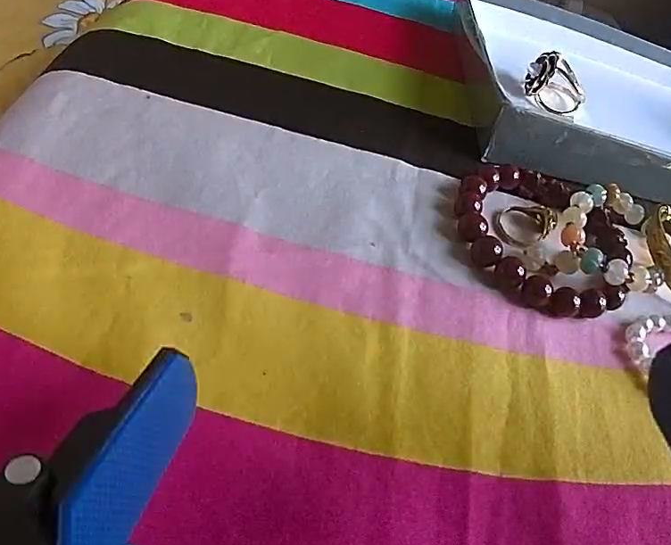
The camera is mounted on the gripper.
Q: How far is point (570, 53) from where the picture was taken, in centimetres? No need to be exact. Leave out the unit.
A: 35
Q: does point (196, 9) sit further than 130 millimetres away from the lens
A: yes
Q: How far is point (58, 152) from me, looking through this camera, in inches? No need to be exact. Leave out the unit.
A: 8
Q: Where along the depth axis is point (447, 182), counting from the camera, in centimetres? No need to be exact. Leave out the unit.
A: 23
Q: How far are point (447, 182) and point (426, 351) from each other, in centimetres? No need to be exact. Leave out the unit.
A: 9
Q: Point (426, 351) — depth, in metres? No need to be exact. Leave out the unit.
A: 0.17
